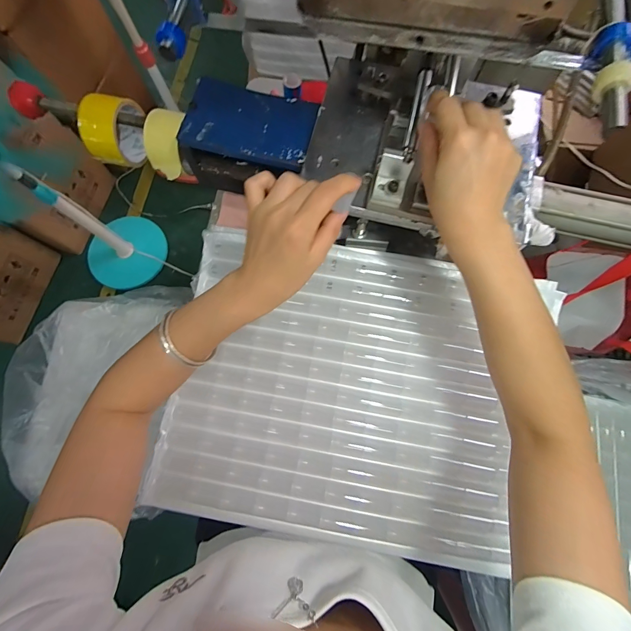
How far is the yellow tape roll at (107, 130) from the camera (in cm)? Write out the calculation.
Edge pixels: (110, 95), (110, 164)
True size ≈ 10.3 cm
Size in the image = 164 − 95 = 69 px
Focal length ≈ 320 px
Distance = focal length × true size / size in the image = 320 × 10.3 / 69 = 47.8 cm
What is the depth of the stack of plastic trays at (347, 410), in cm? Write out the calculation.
Edge pixels: (154, 444), (510, 444)
True size ≈ 42.8 cm
Size in the image = 510 − 154 = 356 px
Distance = focal length × true size / size in the image = 320 × 42.8 / 356 = 38.5 cm
